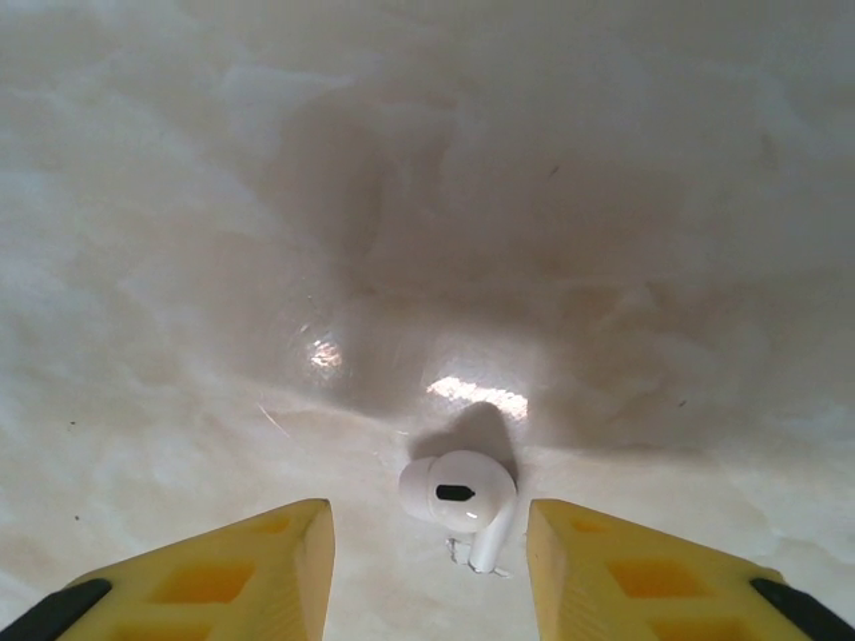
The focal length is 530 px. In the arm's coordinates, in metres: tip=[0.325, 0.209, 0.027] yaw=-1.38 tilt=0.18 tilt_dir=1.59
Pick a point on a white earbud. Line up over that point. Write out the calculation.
White earbud: at (461, 490)
Going straight down, the gripper lands at: (440, 484)
Offset right in the image ≈ 0.005 m
Offset up in the image ≈ -0.001 m
Image right, in the arm's axes = (cos(yaw), sin(yaw)) = (cos(-1.38), sin(-1.38)) = (0.190, -0.982)
Image up, in the arm's axes = (-sin(yaw), cos(yaw)) = (0.982, 0.190)
Move = offset right × image right + offset up × image up = 0.005 × (0.190, -0.982) + (-0.001) × (0.982, 0.190) = (0.000, -0.005) m
Target = tip + move = (0.325, 0.209) + (0.000, -0.005) = (0.325, 0.204) m
Distance to move = √(0.000² + (-0.005)²) = 0.005 m
Lined up before moving (within 0.02 m)? 0.005 < 0.02, so yes
